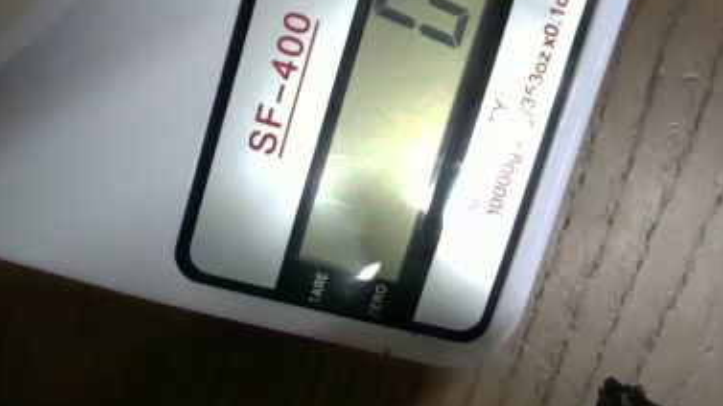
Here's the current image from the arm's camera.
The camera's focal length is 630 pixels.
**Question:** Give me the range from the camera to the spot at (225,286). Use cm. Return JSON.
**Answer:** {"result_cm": 10.0}

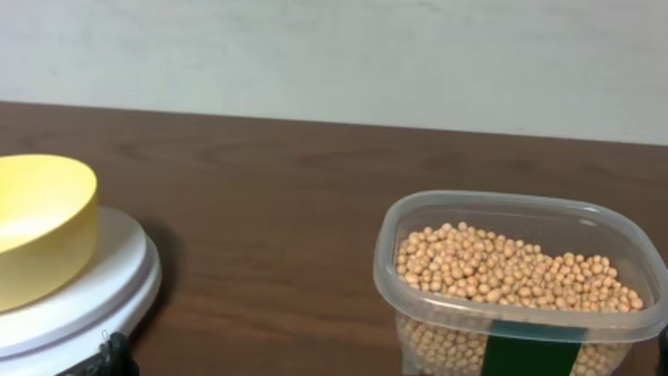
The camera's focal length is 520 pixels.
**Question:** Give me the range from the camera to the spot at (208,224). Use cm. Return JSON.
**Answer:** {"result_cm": 44.6}

